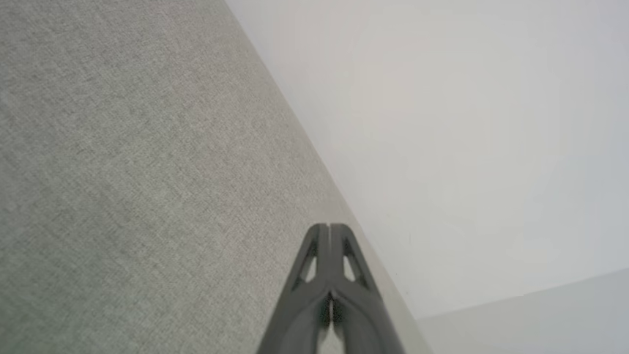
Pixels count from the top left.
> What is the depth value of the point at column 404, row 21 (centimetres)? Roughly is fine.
50
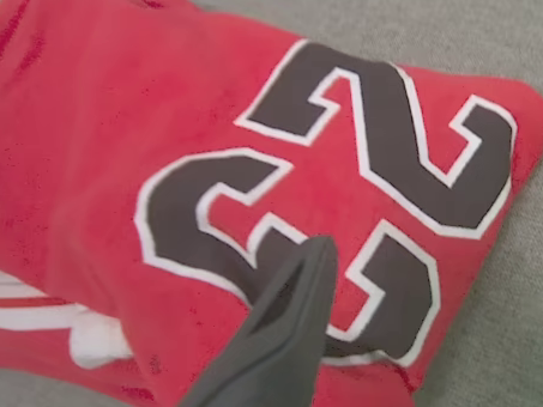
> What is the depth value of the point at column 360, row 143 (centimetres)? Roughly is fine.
16
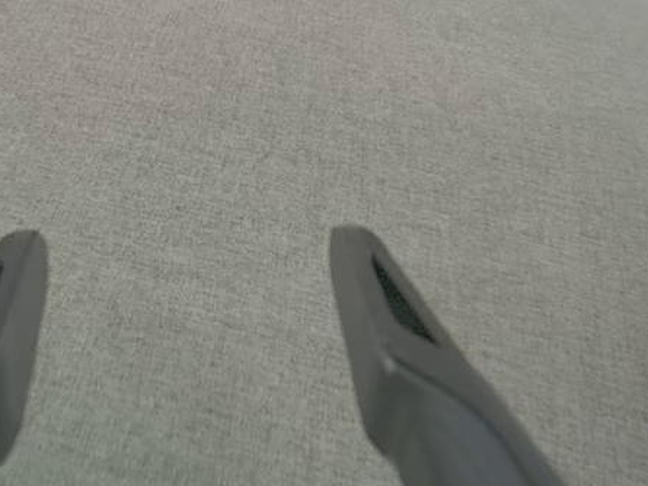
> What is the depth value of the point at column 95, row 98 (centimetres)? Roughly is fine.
24
